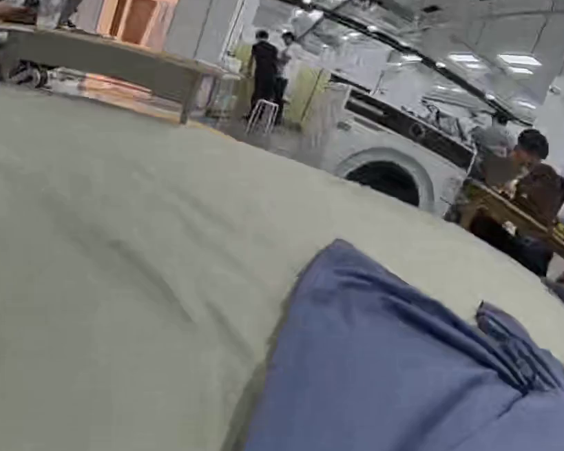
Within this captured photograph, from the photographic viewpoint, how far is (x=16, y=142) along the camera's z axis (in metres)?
0.453

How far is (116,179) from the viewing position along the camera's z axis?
0.436 meters

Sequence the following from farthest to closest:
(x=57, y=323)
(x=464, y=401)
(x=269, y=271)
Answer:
(x=269, y=271) > (x=464, y=401) > (x=57, y=323)

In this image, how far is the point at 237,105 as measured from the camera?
6.519m

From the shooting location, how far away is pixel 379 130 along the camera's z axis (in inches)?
57.11

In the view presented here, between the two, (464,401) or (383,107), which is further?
(383,107)

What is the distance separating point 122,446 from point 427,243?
0.766 m

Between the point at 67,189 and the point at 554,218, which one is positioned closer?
the point at 67,189

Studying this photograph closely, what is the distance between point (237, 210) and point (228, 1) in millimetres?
6152

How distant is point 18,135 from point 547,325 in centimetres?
101.0

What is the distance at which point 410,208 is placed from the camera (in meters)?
1.186

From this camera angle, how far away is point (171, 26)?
5.579 meters

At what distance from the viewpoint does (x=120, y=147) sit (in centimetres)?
58.5

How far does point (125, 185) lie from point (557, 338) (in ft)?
2.626

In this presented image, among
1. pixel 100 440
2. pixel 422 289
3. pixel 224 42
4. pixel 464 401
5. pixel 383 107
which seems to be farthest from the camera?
pixel 224 42

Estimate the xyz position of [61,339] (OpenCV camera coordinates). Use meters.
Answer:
(-0.124, 0.059, 0.190)

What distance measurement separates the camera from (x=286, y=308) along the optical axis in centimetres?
30.9

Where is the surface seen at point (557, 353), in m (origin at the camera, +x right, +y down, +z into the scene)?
(0.489, 0.180, 0.560)

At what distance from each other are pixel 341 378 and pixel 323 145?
129.9 cm

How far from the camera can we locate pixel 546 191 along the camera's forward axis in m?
1.588

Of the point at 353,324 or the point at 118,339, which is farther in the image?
the point at 353,324

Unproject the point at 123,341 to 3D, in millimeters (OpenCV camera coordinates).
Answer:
(-92, 65, 207)

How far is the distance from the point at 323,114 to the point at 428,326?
1.309m
